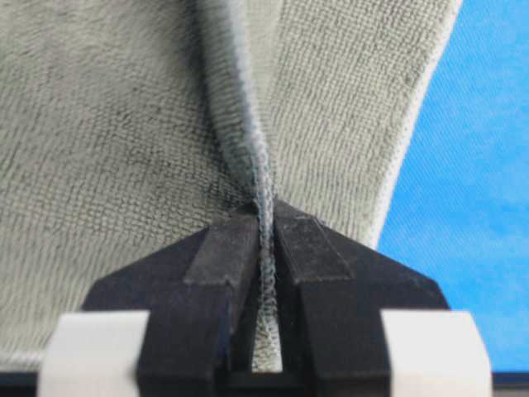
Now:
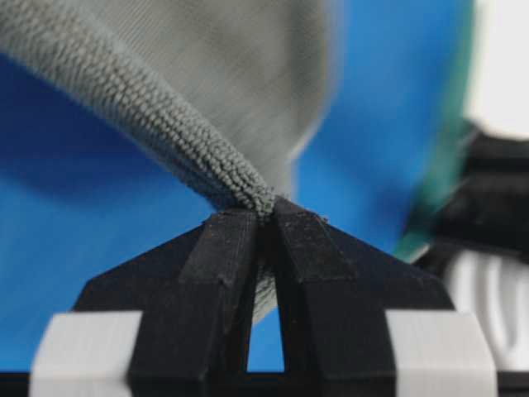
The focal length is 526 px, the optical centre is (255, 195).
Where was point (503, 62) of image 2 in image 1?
out of view
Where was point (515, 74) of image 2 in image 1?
out of view
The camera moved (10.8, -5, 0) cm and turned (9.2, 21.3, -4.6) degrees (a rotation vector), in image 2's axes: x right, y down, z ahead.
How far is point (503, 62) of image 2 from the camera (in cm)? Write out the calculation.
In image 1: out of view, so can't triangulate
Depth ≈ 34.5 cm
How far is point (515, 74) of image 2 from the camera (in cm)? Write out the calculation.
In image 1: out of view, so can't triangulate
Depth ≈ 35.2 cm
